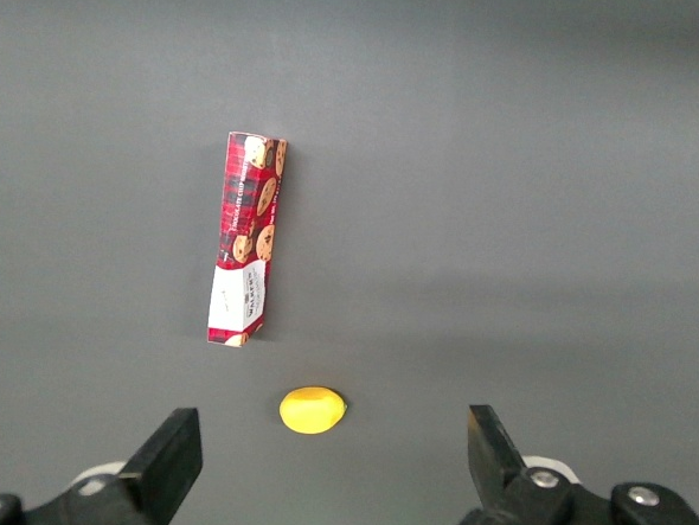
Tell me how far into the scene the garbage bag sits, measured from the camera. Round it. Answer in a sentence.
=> The camera can't see the garbage bag from here.
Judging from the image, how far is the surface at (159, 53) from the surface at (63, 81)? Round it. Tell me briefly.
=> Estimated: 0.12 m.
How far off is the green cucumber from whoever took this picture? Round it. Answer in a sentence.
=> I can't find the green cucumber in this picture.
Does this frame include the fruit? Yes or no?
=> yes
